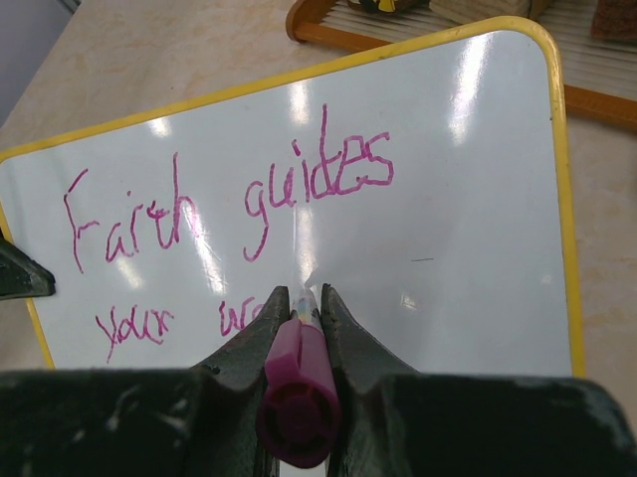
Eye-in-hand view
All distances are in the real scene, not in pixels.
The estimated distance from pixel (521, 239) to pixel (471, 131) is 0.058 m.
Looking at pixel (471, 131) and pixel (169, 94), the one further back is pixel (169, 94).
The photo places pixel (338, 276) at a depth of 0.216 m.
